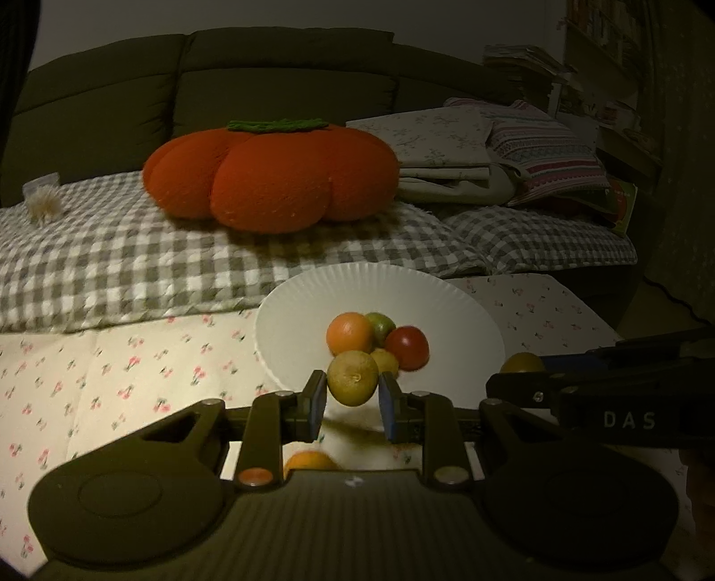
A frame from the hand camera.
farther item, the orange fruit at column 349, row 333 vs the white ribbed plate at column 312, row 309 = white ribbed plate
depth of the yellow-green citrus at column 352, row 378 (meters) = 0.143
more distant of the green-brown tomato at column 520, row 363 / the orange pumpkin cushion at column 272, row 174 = orange pumpkin cushion
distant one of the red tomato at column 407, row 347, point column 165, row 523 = red tomato at column 407, row 347
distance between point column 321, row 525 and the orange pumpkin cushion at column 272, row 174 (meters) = 0.317
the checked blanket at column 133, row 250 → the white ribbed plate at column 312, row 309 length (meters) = 0.208
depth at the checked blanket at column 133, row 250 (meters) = 0.301
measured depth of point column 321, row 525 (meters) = 0.047
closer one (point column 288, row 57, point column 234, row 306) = point column 234, row 306
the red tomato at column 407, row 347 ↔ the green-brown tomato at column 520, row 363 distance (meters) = 0.119
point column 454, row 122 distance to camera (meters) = 0.591
